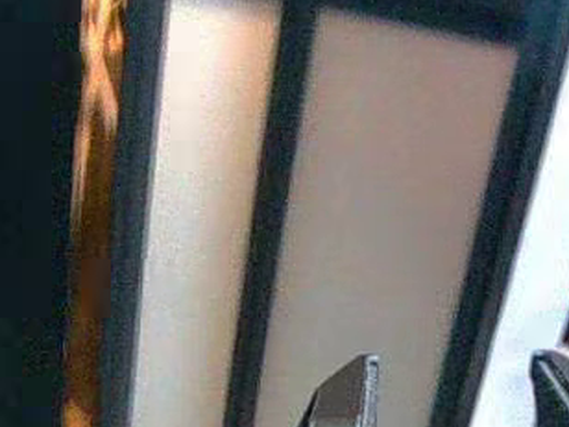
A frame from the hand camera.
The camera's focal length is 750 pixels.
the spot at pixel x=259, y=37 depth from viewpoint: 84.4 centimetres
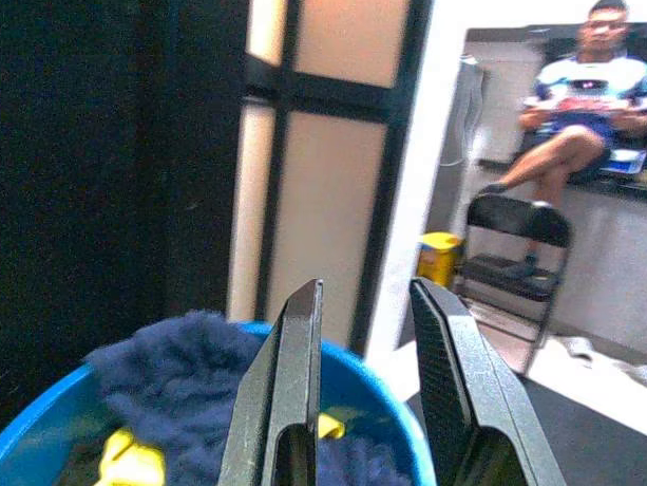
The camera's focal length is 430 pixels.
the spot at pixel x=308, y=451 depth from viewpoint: 7.1 centimetres
